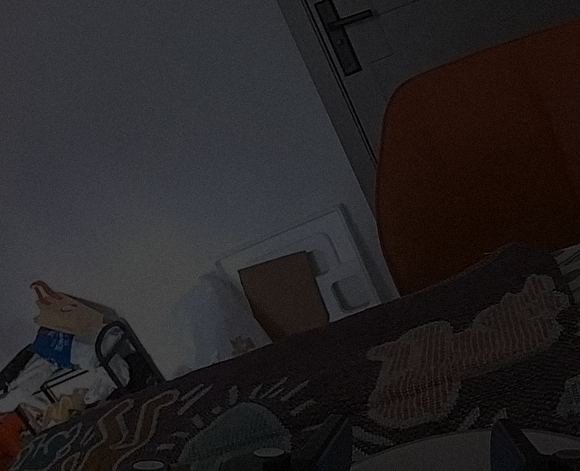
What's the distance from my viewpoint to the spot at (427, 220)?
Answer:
Depth: 62.9 centimeters.
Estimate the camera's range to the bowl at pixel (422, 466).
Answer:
Depth: 22.5 centimeters.
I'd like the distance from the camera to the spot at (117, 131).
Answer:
The depth is 177.0 centimeters.
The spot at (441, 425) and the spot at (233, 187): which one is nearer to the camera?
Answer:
It's the spot at (441, 425).
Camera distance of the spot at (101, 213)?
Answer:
189.0 centimeters from the camera.
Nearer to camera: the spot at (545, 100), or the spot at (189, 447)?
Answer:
The spot at (189, 447), I think.
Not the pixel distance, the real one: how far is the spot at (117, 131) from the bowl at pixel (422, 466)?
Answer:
About 173.1 centimeters apart.
